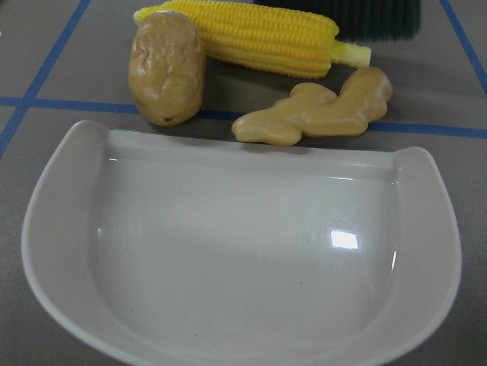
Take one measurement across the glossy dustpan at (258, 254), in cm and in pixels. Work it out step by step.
Actual size: about 21.8 cm
Opposite edges: (22, 236), (461, 271)
Apparent size = sqrt((461 - 22)^2 + (271 - 236)^2) = 440 px
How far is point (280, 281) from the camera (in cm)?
20.9
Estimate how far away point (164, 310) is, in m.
0.198
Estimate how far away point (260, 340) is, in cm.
19.1
